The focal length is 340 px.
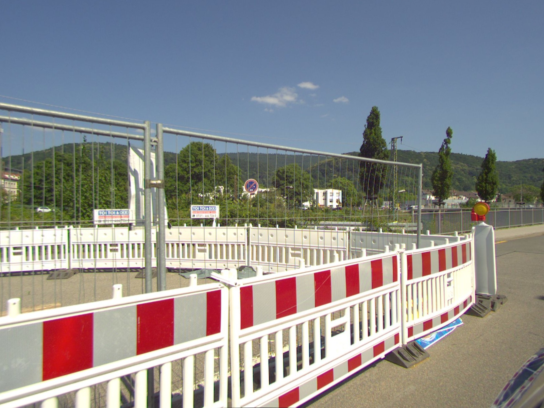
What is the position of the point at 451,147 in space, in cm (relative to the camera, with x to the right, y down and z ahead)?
(1094, -336, 2101)

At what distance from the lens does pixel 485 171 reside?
25668mm

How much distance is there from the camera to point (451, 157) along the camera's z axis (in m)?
21.2

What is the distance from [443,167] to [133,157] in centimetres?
2236

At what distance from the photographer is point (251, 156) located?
2700 mm

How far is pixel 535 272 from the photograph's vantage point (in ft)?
25.1

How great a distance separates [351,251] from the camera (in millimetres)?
6481

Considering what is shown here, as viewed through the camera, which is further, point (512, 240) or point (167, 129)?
point (512, 240)

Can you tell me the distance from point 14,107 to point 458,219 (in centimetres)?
1921

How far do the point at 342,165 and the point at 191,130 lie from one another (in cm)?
160

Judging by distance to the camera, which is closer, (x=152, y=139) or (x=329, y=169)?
(x=152, y=139)

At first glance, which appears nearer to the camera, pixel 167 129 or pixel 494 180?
pixel 167 129

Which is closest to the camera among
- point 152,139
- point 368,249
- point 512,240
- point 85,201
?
point 152,139

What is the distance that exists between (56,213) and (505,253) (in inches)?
632

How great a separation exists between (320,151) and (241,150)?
91cm

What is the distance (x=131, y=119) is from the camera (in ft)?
6.83

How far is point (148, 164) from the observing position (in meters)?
2.53

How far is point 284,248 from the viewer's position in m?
7.06

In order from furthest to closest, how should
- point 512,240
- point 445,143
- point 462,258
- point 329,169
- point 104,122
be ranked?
point 445,143, point 512,240, point 462,258, point 329,169, point 104,122

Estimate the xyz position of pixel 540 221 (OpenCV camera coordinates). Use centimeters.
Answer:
(2036, 131, 2637)

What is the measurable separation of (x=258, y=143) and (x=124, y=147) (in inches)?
39.3

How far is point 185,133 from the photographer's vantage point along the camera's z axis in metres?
2.39

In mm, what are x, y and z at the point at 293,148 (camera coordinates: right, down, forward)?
(186, -474, 2996)
